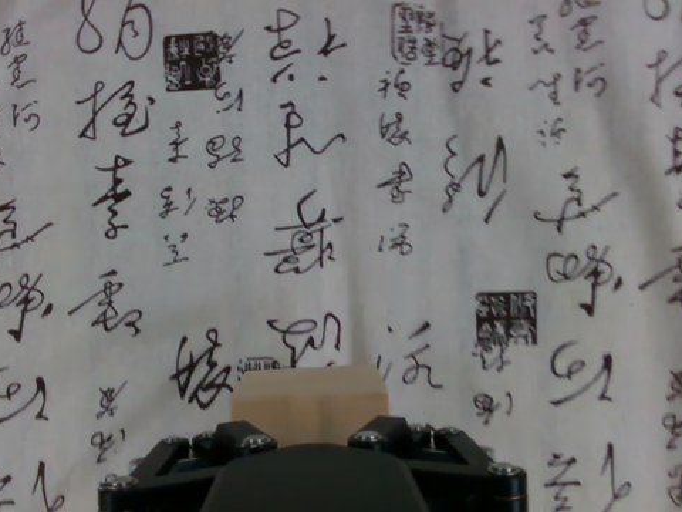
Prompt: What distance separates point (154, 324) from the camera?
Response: 34.2 centimeters

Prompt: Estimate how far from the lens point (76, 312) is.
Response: 34.1 centimeters

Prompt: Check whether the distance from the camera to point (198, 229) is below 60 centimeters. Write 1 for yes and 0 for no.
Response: 1

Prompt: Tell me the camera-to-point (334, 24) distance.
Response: 34.2 centimeters

